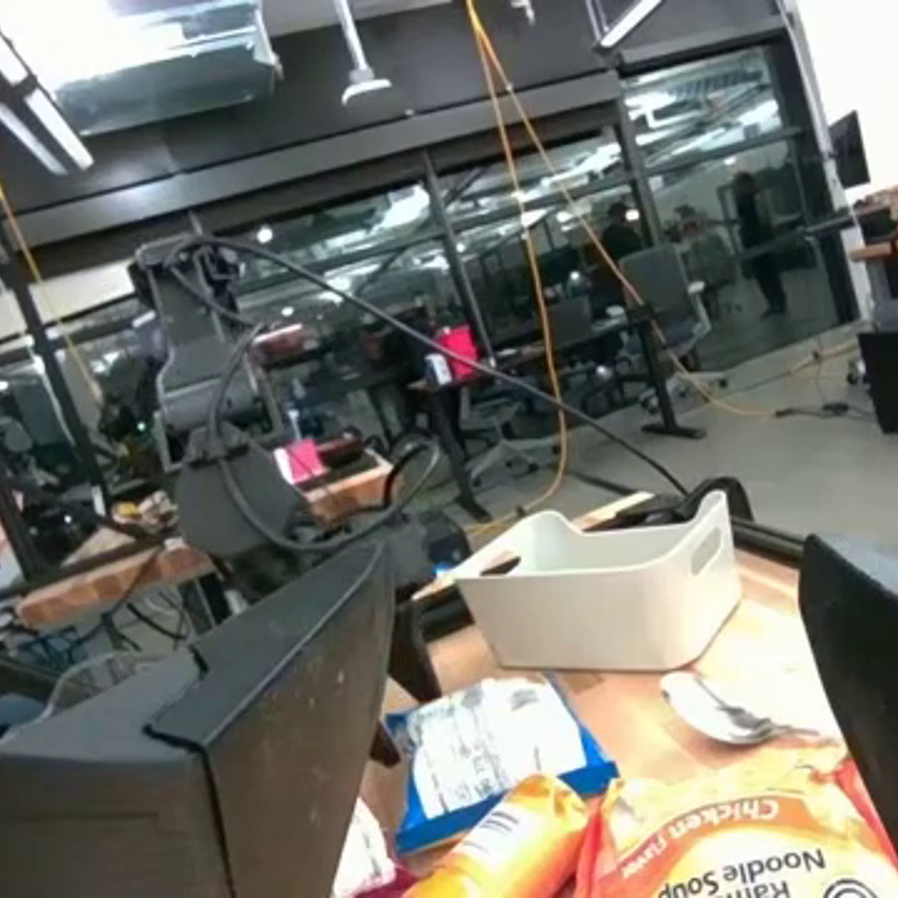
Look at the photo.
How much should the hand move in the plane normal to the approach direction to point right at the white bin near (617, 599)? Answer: 4.2 centimetres right, 23.5 centimetres down
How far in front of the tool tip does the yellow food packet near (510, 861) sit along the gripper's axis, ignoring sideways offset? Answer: approximately 17.0 centimetres
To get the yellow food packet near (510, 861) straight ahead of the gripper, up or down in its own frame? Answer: down
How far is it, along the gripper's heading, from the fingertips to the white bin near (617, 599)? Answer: approximately 37.8 centimetres
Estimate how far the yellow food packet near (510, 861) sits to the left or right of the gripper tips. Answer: 2.3 centimetres left
